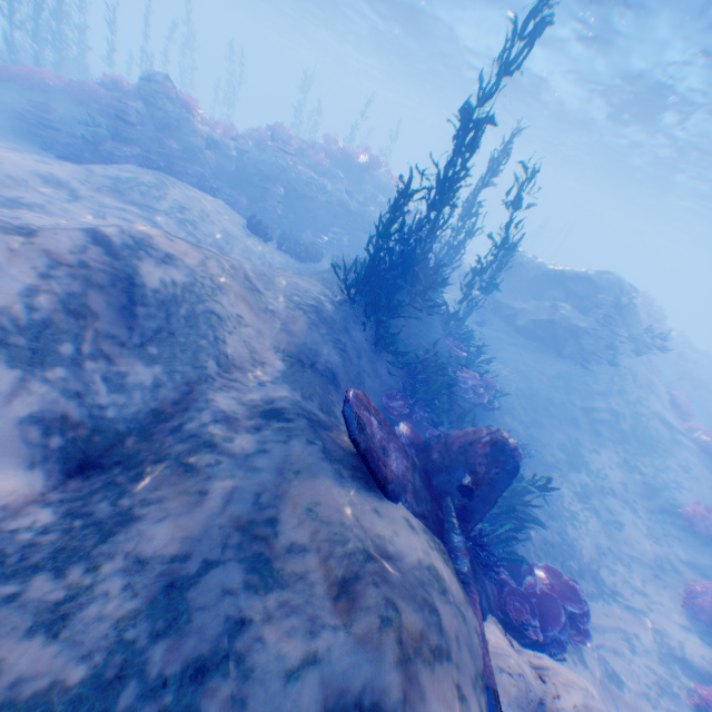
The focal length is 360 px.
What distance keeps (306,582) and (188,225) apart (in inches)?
403

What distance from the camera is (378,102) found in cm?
7344

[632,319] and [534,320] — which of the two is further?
[632,319]

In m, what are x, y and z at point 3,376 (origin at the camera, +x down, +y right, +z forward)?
(0.18, -3.11, 3.15)

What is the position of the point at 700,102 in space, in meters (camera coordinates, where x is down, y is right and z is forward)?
(-11.89, 16.17, 16.72)

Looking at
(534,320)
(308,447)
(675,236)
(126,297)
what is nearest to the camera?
(308,447)

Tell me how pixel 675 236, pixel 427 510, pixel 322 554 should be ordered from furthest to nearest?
pixel 675 236 → pixel 427 510 → pixel 322 554

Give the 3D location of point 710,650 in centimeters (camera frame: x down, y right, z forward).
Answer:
(695, 837, 841)

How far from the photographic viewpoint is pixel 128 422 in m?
3.70

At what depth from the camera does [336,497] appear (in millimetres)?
3377

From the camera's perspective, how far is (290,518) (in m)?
3.05

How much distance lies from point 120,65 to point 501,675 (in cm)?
6777

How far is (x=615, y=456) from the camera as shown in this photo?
12.7m

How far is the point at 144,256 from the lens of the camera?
14.9 ft

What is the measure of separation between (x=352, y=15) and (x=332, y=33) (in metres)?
11.6

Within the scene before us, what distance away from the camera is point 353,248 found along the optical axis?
733 inches

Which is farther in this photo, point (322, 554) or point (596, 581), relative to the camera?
point (596, 581)

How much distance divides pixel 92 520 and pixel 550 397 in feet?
47.2

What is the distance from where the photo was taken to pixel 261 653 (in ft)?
7.34

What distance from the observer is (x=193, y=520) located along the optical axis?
2896mm

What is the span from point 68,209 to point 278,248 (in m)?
6.91

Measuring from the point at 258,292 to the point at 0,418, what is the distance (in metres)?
3.68

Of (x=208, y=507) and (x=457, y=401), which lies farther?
(x=457, y=401)
